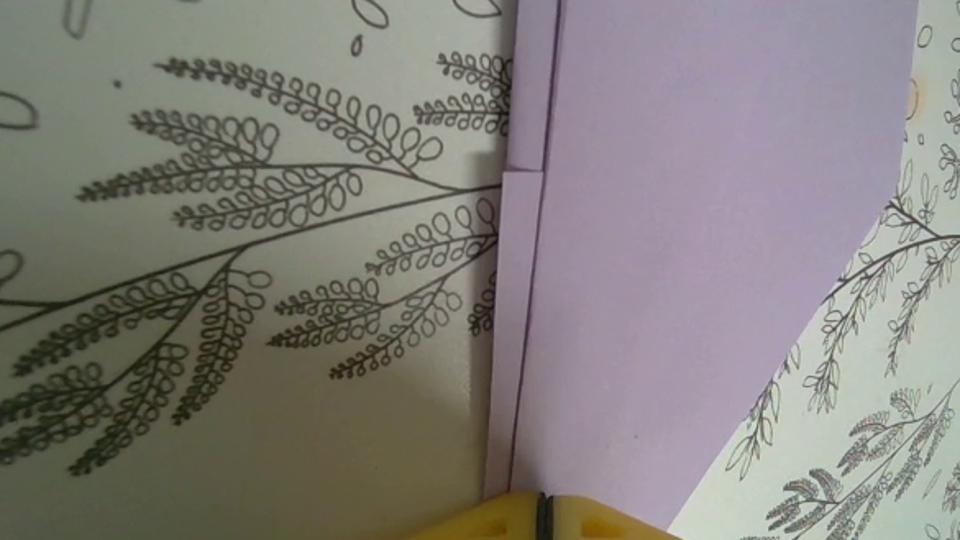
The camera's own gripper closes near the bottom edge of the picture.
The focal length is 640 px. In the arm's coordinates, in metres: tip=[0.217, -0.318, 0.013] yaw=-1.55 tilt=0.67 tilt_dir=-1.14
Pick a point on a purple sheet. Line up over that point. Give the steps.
Purple sheet: at (732, 64)
Where the gripper would land: (533, 522)
Error right in the image ≈ 0.037 m
Error up in the image ≈ 0.067 m
Image right, in the arm's axes = (cos(yaw), sin(yaw)) = (cos(-1.55), sin(-1.55)) = (0.021, -1.000)
Image up, in the arm's axes = (-sin(yaw), cos(yaw)) = (1.000, 0.021)
Move = error right · image right + error up · image up = 0.037 · (0.021, -1.000) + 0.067 · (1.000, 0.021) = (0.068, -0.036) m
New position = tip + move = (0.217, -0.318) + (0.068, -0.036) = (0.285, -0.354) m
Length of the move = √(0.068² + (-0.036)²) = 0.077 m
Lined up already (within 0.02 m)? 0.077 ≥ 0.02, so no
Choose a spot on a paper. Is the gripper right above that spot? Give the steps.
Paper: at (255, 92)
Where the gripper would land: (533, 522)
Error right in the image ≈ -0.034 m
Error up in the image ≈ 0.061 m
Image right, in the arm's axes = (cos(yaw), sin(yaw)) = (cos(-1.55), sin(-1.55)) = (0.021, -1.000)
Image up, in the arm's axes = (-sin(yaw), cos(yaw)) = (1.000, 0.021)
Move = error right · image right + error up · image up = -0.034 · (0.021, -1.000) + 0.061 · (1.000, 0.021) = (0.060, 0.035) m
New position = tip + move = (0.217, -0.318) + (0.060, 0.035) = (0.277, -0.283) m
Length of the move = √(0.060² + 0.035²) = 0.069 m
Lined up (within 0.02 m)? 0.069 ≥ 0.02, so no
